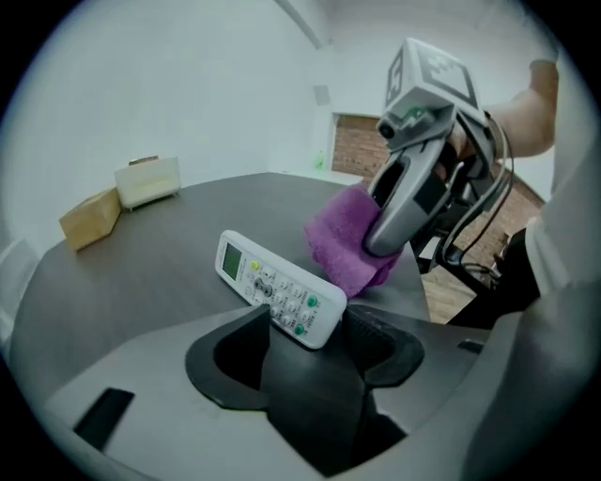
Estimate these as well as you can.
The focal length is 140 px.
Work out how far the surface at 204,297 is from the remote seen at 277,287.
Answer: 3.1 in
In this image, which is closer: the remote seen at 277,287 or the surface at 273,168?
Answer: the remote seen at 277,287
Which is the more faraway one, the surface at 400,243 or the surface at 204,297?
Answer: the surface at 204,297
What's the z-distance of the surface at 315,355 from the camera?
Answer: 3.4 in
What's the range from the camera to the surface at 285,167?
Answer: 43.4 in
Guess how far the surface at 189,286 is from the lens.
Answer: 4.8 in
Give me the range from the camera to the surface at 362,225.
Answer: 4.0 in
